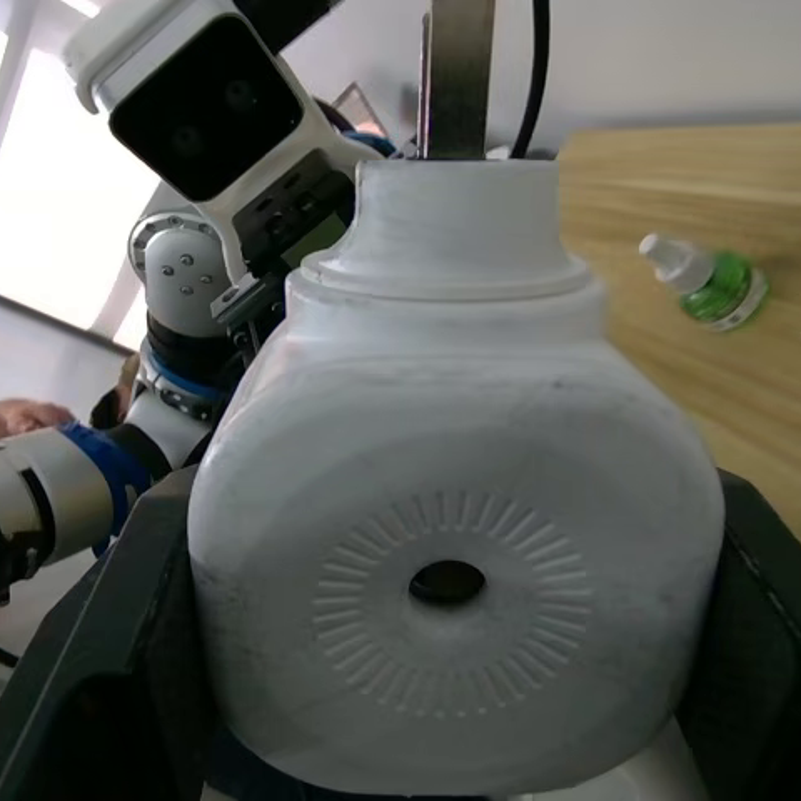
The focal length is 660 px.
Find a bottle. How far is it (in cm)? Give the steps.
Location: (723, 287)
Opposite edges: (670, 239), (749, 318)
Size in pixels = √((749 - 670)² + (318 - 239)²) = 112 px
True size ≈ 7.0 cm
Distance from the camera = focal length · true size / size in pixels = 660 · 7.0 / 112 = 41.2 cm
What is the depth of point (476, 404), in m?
0.062
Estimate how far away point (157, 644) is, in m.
0.062
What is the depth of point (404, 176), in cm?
6.5
